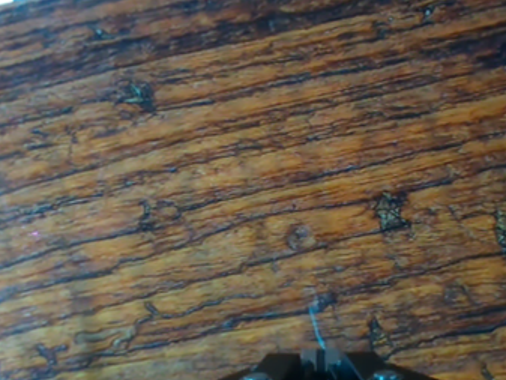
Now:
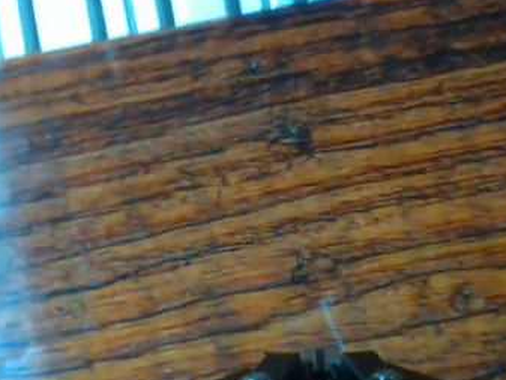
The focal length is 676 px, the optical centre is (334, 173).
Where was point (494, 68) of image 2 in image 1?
[318, 28]
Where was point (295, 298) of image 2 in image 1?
[142, 243]
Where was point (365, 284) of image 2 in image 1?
[207, 228]
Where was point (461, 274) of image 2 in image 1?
[294, 215]
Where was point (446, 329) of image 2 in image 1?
[282, 266]
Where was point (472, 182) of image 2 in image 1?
[301, 132]
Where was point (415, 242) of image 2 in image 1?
[251, 188]
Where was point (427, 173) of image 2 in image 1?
[261, 125]
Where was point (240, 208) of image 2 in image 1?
[90, 163]
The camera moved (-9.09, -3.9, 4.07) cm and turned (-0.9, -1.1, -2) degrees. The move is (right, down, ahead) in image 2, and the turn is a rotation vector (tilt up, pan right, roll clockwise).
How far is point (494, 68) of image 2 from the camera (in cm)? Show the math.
In image 1: (318, 28)
Lens distortion: small
Corrected for the turn = (318, 28) rotated by (0.9, 1.1, 2) degrees = (336, 17)
Parallax in x = 336 − 494 = -158 px
Pixels from centre = 336 − 334 = 2 px
Depth = (focal length × move right − pixels from centre × move ahead) / parallax = (676 × (-9.09) − 2 × 4.07) / (-158) = (-6144.84 − 8.14) / (-158) = -6152.98 / (-158) = 38.9 cm
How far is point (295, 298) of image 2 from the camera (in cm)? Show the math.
In image 1: (142, 243)
Lens distortion: small
Corrected for the turn = (142, 243) rotated by (0.9, 1.1, 2) degrees = (154, 225)
Parallax in x = 154 − 295 = -141 px
Pixels from centre = 154 − 334 = -180 px
Depth = (focal length × move right − pixels from centre × move ahead) / parallax = (676 × (-9.09) − (-180) × 4.07) / (-141) = (-6144.84 − (-732.6)) / (-141) = -5412.24 / (-141) = 38.4 cm
